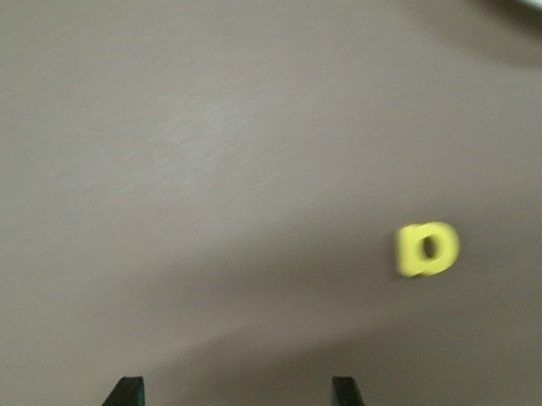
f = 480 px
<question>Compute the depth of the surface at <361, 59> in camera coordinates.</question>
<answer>Approx. 23.1 centimeters.</answer>
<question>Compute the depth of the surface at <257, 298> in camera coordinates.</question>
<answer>Approx. 23.1 centimeters.</answer>
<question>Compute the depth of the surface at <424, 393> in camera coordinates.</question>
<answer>Approx. 23.2 centimeters.</answer>
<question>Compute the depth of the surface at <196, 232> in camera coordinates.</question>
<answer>Approx. 23.1 centimeters.</answer>
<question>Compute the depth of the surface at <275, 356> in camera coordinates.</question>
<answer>Approx. 23.2 centimeters.</answer>
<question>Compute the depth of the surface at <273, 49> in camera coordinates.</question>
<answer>Approx. 23.1 centimeters.</answer>
